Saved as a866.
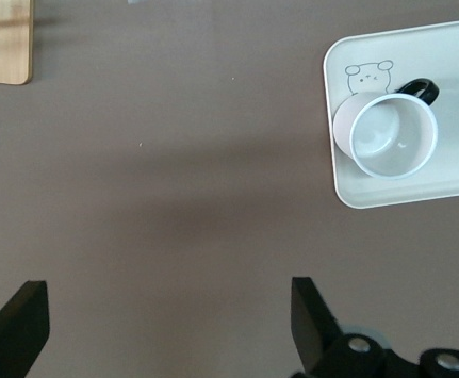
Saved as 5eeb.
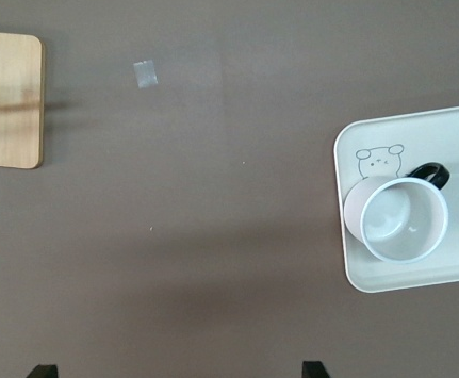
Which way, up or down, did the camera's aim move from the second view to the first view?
Down

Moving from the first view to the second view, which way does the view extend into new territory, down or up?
Up

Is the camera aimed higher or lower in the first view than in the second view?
Lower

